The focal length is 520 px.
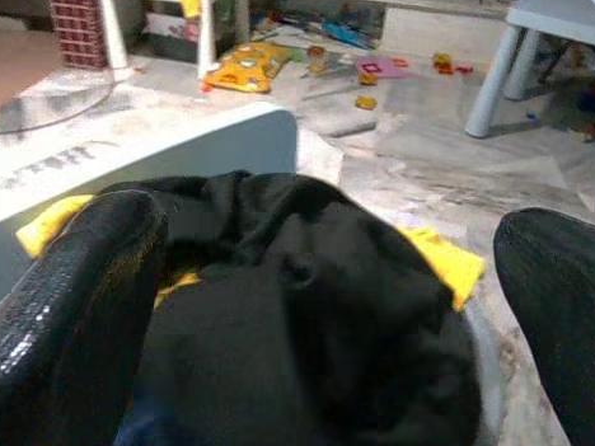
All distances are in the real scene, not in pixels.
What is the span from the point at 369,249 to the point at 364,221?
0.119 feet

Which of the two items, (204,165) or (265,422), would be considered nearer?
(265,422)

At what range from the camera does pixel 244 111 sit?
53.3cm

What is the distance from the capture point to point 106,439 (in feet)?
0.255

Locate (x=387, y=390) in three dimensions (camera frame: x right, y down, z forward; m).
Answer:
(0.041, 0.076, 0.239)

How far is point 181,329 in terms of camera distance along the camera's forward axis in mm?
209

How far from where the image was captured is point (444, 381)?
0.255 meters

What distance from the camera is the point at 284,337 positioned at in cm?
19.4

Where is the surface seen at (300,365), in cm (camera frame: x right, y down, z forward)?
(0.1, 5.4, 19.9)

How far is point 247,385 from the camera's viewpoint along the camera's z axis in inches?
7.56

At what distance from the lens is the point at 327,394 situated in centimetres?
21.4

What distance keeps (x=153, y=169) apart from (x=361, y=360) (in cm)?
30.0

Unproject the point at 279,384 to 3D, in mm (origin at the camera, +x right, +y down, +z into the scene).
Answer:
(-7, 57, 188)

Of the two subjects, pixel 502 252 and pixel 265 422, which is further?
pixel 265 422

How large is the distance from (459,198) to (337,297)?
1.285 meters

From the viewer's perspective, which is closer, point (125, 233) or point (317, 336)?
point (125, 233)

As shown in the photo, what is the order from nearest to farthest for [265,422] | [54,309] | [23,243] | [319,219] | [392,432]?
[54,309], [265,422], [392,432], [319,219], [23,243]

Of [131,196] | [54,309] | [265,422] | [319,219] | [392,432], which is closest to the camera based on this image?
[54,309]

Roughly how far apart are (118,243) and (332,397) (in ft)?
0.521

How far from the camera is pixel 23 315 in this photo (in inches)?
2.44

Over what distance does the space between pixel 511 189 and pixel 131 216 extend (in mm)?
1538

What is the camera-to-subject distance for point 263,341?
7.70 inches
